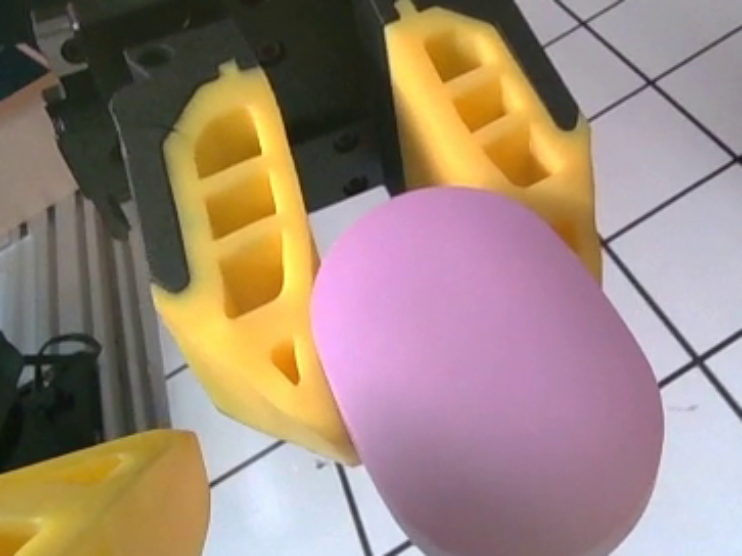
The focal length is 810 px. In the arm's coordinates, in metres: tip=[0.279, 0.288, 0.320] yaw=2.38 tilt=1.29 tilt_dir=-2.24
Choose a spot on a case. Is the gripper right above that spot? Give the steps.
Case: at (483, 399)
Where the gripper would land: (509, 498)
Gap right in the picture ≈ -0.001 m
Gap up in the picture ≈ 0.011 m
Picture right, in the arm's axes = (cos(yaw), sin(yaw)) = (cos(2.38), sin(2.38)) = (-0.724, 0.690)
Picture up, in the arm's axes = (-sin(yaw), cos(yaw)) = (-0.690, -0.724)
Move = gap right * picture right + gap up * picture up = -0.001 * (-0.724, 0.690) + 0.011 * (-0.690, -0.724) = (-0.007, -0.009) m
Target = tip + move = (0.279, 0.288) + (-0.007, -0.009) = (0.272, 0.279) m
Length of the move = sqrt((-0.007)^2 + (-0.009)^2) = 0.011 m
Lined up (within 0.02 m)? 0.011 < 0.02, so yes
